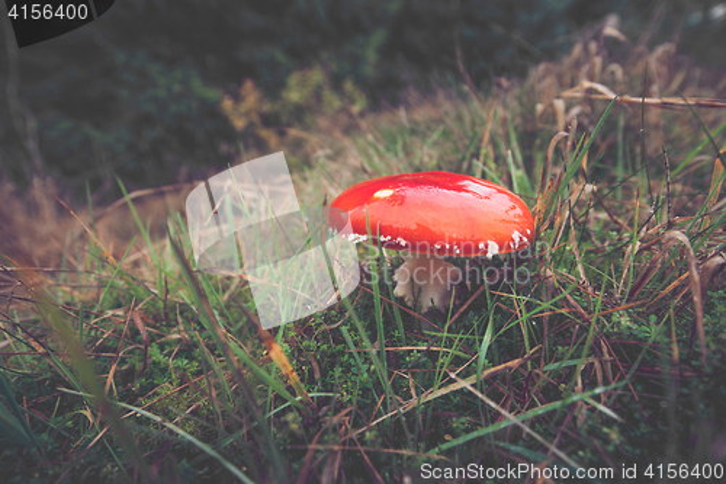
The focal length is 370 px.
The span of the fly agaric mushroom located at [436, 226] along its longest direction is 4.2 in.
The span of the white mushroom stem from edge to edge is 1.5 in.
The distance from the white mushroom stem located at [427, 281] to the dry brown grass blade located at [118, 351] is 7.4 in.
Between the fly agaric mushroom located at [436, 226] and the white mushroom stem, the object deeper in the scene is the white mushroom stem.
